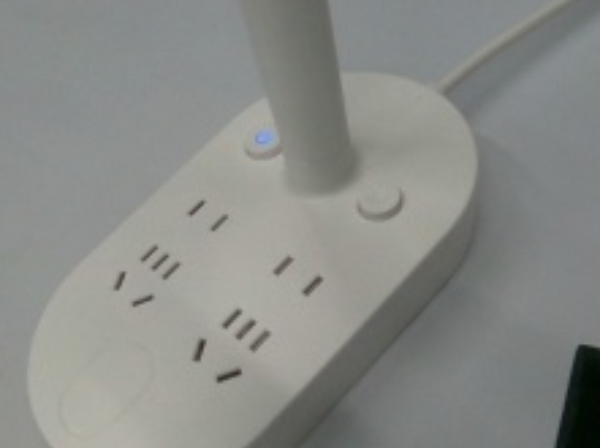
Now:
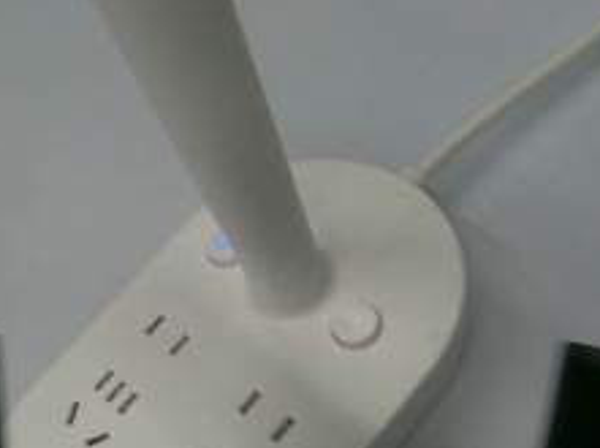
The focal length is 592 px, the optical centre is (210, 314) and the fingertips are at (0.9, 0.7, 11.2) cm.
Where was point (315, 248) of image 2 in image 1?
[349, 140]
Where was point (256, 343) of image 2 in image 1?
[290, 218]
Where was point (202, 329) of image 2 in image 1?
[240, 209]
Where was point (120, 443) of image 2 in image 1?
[164, 303]
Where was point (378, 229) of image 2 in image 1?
[404, 126]
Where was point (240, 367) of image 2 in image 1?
[274, 238]
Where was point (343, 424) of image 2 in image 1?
[367, 279]
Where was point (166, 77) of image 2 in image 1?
out of view
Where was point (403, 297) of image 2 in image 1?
[423, 179]
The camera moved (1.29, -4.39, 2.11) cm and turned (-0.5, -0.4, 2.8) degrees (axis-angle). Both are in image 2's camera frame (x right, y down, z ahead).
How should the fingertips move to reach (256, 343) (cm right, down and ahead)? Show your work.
Same point in image 1: (290, 218)
Lens distortion: small
With the camera's turn undone = (290, 218) rotated by (0.5, 0.4, -2.8) degrees = (289, 209)
Disparity in y = 209 - 343 = -134 px
Pixels from centre = 209 - 314 = -105 px
Depth = (focal length * move down - pixels from centre * move ahead) / disparity = (592 * (-4.39) - (-105) * 2.11) / (-134) = (-2598.88 - (-221.55)) / (-134) = -2377.33 / (-134) = 17.7 cm
Right of the camera = (x - centre x) * depth / focal length = (256 - 210) * 17.7 / 592 = 1.4 cm
Down from the camera = (y - centre y) * depth / focal length = (343 - 314) * 17.7 / 592 = 0.9 cm
From the fingertips = (right, down, depth) - fingertips = (1.4, 0.9, 17.7) - (0.9, 0.7, 11.2) = (0.5, 0.2, 6.5) cm
Between the fingers? no
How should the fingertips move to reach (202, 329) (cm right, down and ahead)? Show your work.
Same point in image 1: (240, 209)
Lens distortion: small
With the camera's turn undone = (240, 209) rotated by (0.5, 0.4, -2.8) degrees = (239, 202)
Disparity in y = 202 - 329 = -127 px
Pixels from centre = 202 - 314 = -112 px
Depth = (focal length * move down - pixels from centre * move ahead) / disparity = (592 * (-4.39) - (-112) * 2.11) / (-127) = (-2598.88 - (-236.32)) / (-127) = -2362.56 / (-127) = 18.6 cm
Right of the camera = (x - centre x) * depth / focal length = (202 - 210) * 18.6 / 592 = -0.3 cm
Down from the camera = (y - centre y) * depth / focal length = (329 - 314) * 18.6 / 592 = 0.5 cm
From the fingertips = (right, down, depth) - fingertips = (-0.3, 0.5, 18.6) - (0.9, 0.7, 11.2) = (-1.2, -0.2, 7.4) cm
Between the fingers? no
